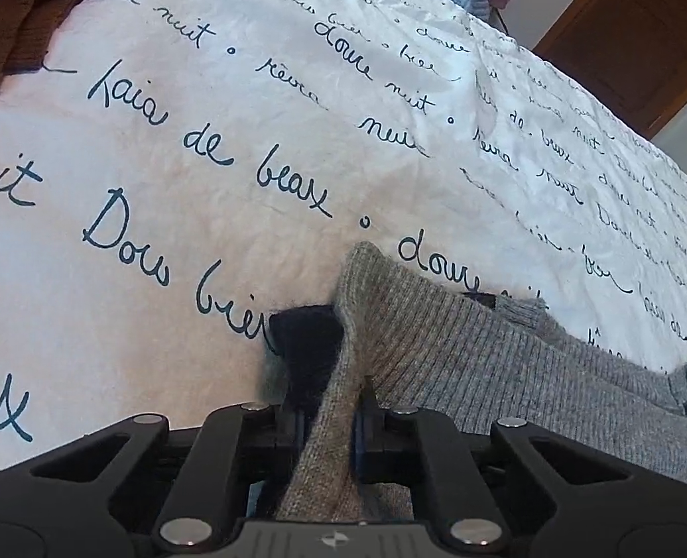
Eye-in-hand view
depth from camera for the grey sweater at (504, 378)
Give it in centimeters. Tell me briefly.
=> The depth of the grey sweater at (504, 378) is 18.5 cm.
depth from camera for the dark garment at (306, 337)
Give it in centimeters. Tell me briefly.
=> The depth of the dark garment at (306, 337) is 15.6 cm.
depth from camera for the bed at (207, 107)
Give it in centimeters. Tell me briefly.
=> The depth of the bed at (207, 107) is 20.7 cm.
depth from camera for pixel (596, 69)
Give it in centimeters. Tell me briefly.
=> The depth of pixel (596, 69) is 213.9 cm.
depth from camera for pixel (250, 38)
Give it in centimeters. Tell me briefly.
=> The depth of pixel (250, 38) is 24.7 cm.
